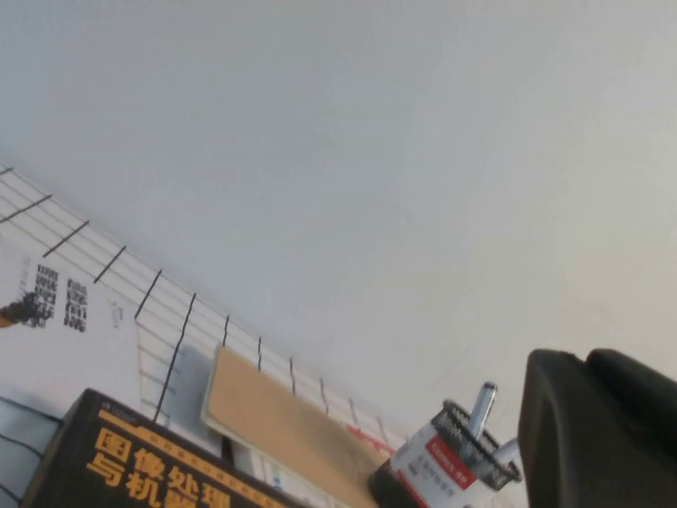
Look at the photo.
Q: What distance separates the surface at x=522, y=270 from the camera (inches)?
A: ~30.1 in
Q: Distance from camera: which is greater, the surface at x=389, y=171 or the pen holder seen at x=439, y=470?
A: the surface at x=389, y=171
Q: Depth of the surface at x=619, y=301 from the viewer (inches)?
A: ~30.8 in
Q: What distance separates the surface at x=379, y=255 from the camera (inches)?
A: ~29.4 in
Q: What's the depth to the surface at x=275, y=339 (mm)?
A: ~770 mm
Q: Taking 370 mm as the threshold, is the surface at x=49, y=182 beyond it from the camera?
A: yes
